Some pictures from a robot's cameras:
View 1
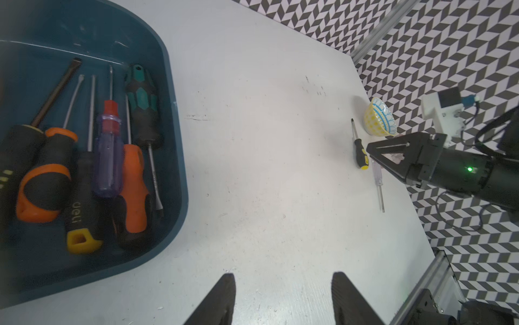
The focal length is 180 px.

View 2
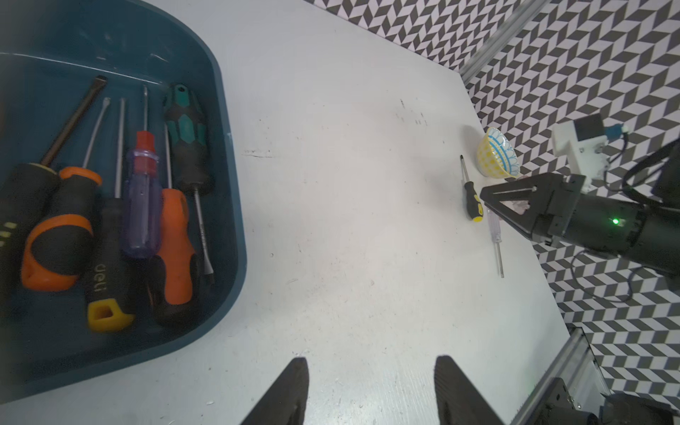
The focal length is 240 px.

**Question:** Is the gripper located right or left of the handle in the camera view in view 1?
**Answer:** right

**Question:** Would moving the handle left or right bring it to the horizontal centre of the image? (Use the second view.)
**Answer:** right

